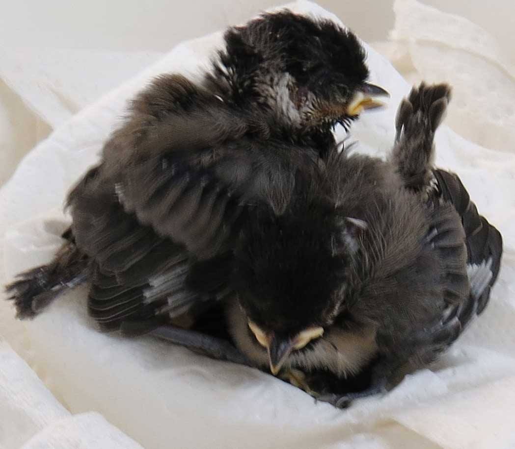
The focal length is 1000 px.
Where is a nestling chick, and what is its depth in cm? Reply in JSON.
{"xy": [200, 170], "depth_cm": 15.6}
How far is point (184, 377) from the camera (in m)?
0.167
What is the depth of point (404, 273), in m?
0.158
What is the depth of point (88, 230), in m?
0.165
